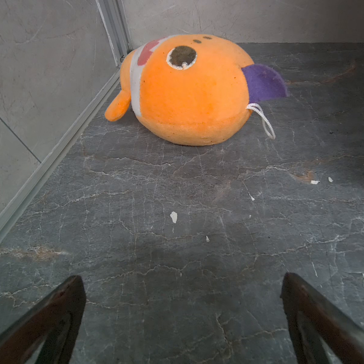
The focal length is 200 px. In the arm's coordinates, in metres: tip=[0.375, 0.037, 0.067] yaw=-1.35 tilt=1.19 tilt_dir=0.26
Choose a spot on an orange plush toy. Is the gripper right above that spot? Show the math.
Orange plush toy: pixel (187, 91)
Where the gripper would land: (190, 311)
Gap right in the image ≈ 0.007 m
Gap up in the image ≈ 0.119 m
Image right, in the arm's axes = (cos(yaw), sin(yaw)) = (cos(-1.35), sin(-1.35)) = (0.219, -0.976)
Image up, in the arm's axes = (-sin(yaw), cos(yaw)) = (0.976, 0.219)
Move = gap right × image right + gap up × image up = 0.007 × (0.219, -0.976) + 0.119 × (0.976, 0.219) = (0.118, 0.019) m
Target = tip + move = (0.375, 0.037) + (0.118, 0.019) = (0.493, 0.056) m
Distance to move = √(0.118² + 0.019²) = 0.120 m
Lined up (within 0.02 m)? 0.120 ≥ 0.02, so no
